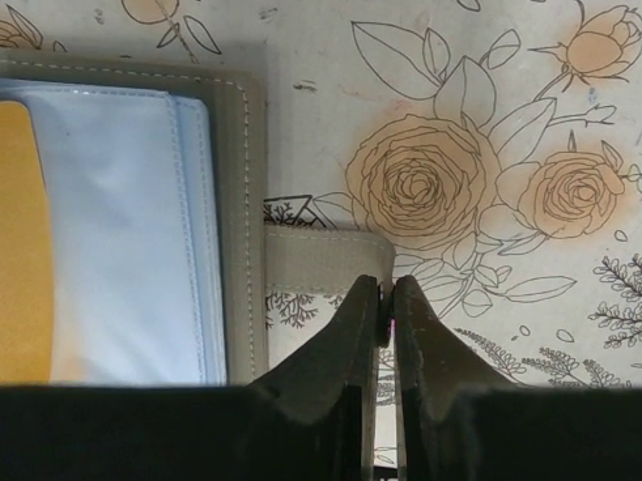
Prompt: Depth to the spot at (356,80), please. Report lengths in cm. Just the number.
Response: 13.5

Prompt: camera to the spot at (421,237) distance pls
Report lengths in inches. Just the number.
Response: 6.1

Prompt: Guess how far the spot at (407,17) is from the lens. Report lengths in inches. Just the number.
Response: 5.0

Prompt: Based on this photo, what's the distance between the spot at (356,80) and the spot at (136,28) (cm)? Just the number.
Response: 5.1

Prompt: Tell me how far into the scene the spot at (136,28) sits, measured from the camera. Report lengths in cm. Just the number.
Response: 13.3

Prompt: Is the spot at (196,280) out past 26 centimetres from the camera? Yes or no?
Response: No.

